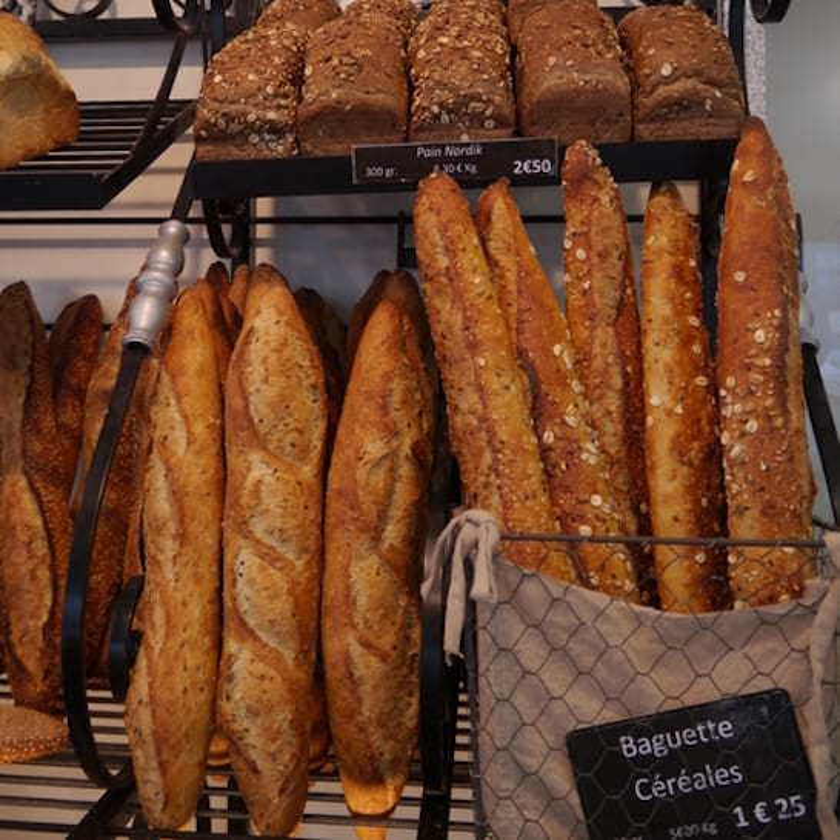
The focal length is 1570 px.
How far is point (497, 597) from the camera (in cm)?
111.4
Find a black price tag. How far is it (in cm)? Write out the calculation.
Location: (457, 162)
Opposite edges: (353, 163), (556, 159)
Apparent size = sqrt((556 - 353)^2 + (163 - 159)^2) = 203 px
Actual size ≈ 15.9 cm
Depth = focal length * actual size / apparent size = 1570 * 15.9 / 203 = 123.0 cm
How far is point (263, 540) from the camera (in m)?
1.24
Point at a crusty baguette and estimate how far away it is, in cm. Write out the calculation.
Location: (273, 551)
Opposite edges: (268, 833), (273, 270)
Apparent size = sqrt((273 - 268)^2 + (833 - 270)^2) = 563 px
Actual size ≈ 44.6 cm
Depth = focal length * actual size / apparent size = 1570 * 44.6 / 563 = 124.4 cm
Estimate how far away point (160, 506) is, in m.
1.27
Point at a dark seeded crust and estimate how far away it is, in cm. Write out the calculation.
Location: (763, 376)
Opposite edges: (754, 117), (768, 602)
Apparent size = sqrt((768 - 754)^2 + (602 - 117)^2) = 485 px
Actual size ≈ 35.9 cm
Depth = focal length * actual size / apparent size = 1570 * 35.9 / 485 = 116.2 cm
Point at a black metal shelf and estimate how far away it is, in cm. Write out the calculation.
Location: (343, 171)
Opposite edges: (191, 180), (731, 157)
Apparent size = sqrt((731 - 191)^2 + (180 - 157)^2) = 540 px
Actual size ≈ 42.8 cm
Depth = focal length * actual size / apparent size = 1570 * 42.8 / 540 = 124.4 cm
